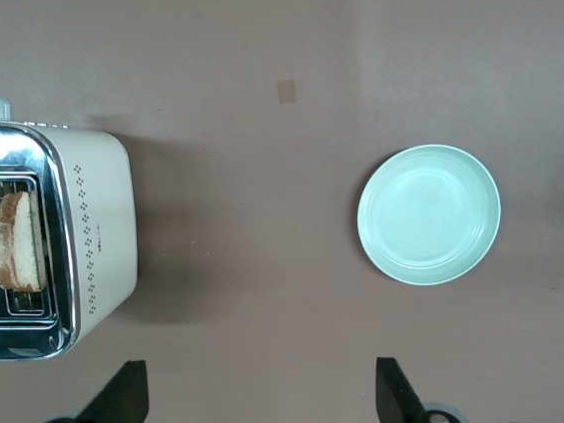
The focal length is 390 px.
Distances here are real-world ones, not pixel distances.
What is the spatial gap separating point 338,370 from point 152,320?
0.299m

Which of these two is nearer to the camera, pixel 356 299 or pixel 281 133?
pixel 281 133

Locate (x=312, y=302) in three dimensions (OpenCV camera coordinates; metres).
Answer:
(0.047, 0.138, 0.579)

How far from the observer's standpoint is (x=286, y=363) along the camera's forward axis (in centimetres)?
59.6

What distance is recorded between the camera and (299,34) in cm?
51.9

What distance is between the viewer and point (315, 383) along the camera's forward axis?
60.1 cm

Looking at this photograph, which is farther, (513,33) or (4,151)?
(513,33)

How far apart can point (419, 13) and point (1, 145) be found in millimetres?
510

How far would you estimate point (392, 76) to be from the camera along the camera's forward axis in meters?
0.525

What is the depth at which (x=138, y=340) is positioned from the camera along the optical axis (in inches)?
23.46

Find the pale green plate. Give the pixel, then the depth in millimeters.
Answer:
(428, 213), 546 millimeters

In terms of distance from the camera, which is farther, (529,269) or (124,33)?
(529,269)

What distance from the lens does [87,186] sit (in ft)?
1.385

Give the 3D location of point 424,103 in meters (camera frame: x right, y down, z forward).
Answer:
(0.196, -0.148, 0.529)

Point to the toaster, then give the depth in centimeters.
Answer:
(102, 228), 44.9 centimeters

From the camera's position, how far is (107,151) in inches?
18.95

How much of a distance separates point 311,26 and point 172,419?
631 millimetres

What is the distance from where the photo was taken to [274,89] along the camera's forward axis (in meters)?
0.531

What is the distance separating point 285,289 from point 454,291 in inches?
9.96
